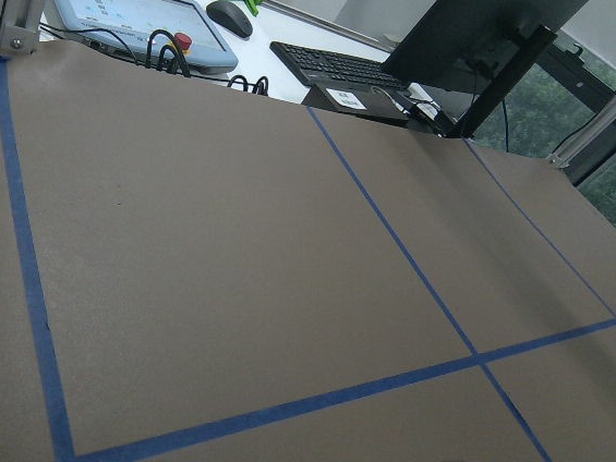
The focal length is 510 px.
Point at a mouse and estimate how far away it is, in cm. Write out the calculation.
Location: (222, 12)
Opposite edges: (209, 3), (252, 29)
Apparent size = √((252 − 209)² + (29 − 3)²) = 50 px
Real size ≈ 10.4 cm
Distance from the camera = focal length × real size / apparent size = 510 × 10.4 / 50 = 106.1 cm
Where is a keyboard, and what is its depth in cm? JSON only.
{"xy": [315, 67], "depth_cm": 112.0}
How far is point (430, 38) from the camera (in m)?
0.904
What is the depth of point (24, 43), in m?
0.465
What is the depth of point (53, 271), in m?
0.330
